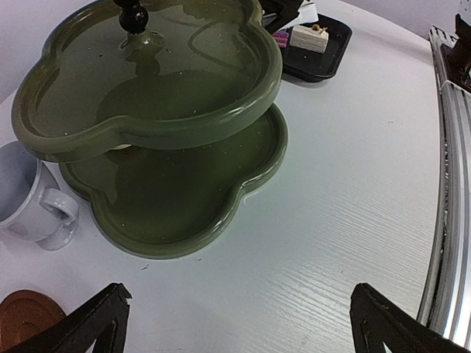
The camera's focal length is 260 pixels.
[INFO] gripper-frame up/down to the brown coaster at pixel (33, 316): 12.2 cm down
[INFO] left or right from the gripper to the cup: Left
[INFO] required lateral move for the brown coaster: Left
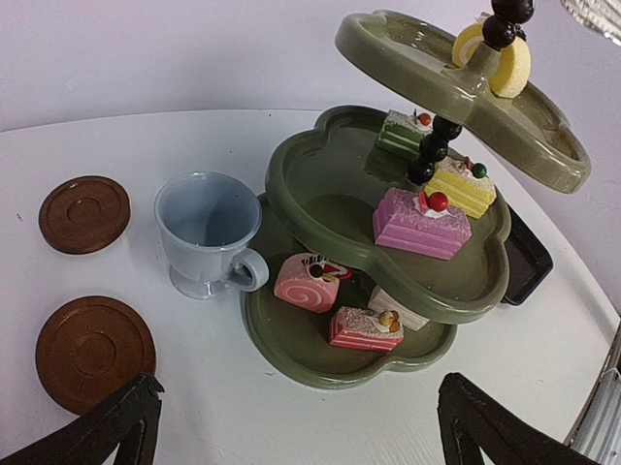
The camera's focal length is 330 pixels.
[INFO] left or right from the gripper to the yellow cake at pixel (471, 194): Right
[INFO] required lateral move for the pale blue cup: Left
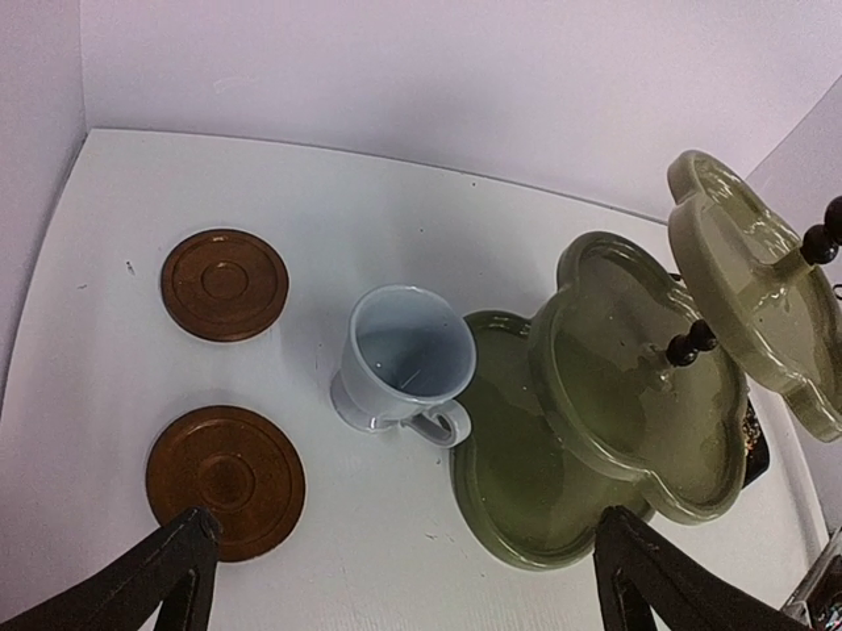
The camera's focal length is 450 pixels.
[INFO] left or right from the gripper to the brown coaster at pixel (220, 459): Left
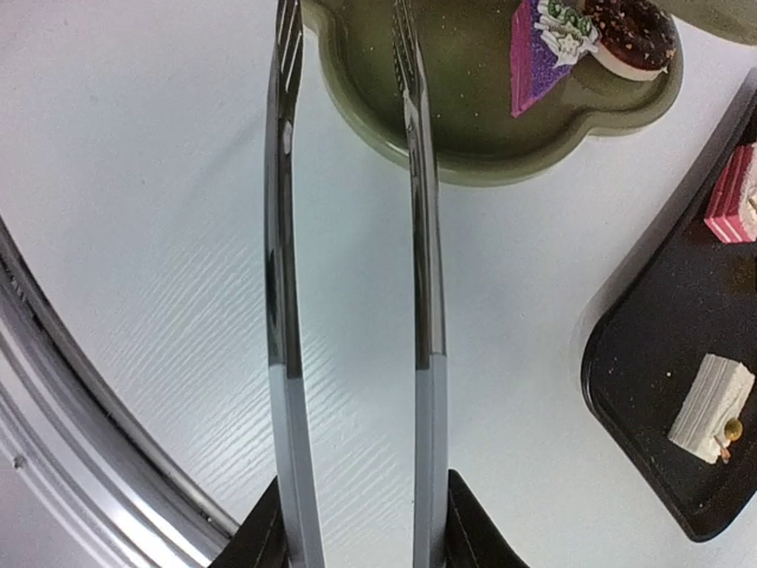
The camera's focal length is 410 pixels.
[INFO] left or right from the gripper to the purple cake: Right
